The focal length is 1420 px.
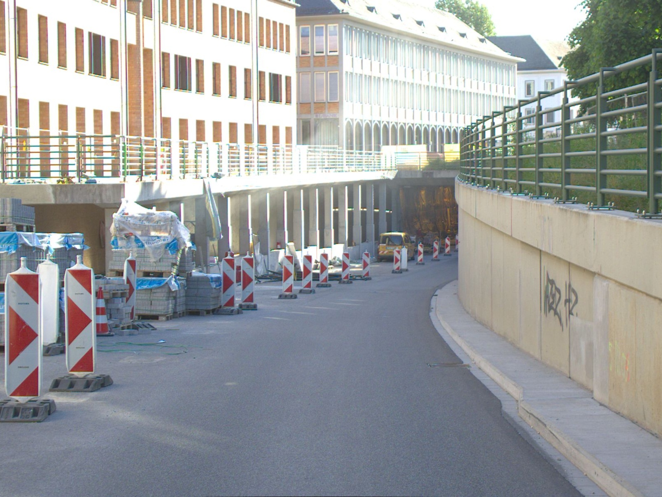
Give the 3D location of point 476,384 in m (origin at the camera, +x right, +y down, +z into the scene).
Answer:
(1.52, 1.40, 14.80)

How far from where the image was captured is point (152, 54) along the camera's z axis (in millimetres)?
78132

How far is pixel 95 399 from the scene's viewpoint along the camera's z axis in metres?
13.5

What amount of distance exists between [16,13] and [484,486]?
168ft

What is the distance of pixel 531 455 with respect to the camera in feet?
32.7

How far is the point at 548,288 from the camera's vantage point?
52.0ft

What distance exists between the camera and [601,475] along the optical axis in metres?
8.67

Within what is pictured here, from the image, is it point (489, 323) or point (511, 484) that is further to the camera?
point (489, 323)

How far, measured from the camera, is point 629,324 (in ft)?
35.4

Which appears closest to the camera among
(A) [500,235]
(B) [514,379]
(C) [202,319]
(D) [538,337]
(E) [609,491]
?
(E) [609,491]

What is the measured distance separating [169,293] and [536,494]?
61.1ft

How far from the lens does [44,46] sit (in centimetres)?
6036

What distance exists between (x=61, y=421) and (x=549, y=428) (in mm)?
3917

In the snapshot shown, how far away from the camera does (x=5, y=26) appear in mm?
55346

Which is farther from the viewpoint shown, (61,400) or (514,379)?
(514,379)

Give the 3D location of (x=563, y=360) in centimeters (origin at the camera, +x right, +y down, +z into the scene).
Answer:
(243, 117, 1491)

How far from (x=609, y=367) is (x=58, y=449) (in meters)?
4.44

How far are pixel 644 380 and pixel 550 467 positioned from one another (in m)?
1.32

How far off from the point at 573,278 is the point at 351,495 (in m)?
6.29

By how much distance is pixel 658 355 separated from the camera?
9.81m

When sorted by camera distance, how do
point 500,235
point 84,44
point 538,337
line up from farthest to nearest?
point 84,44, point 500,235, point 538,337

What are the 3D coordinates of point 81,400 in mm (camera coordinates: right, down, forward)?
(-2304, 1393, 13061)
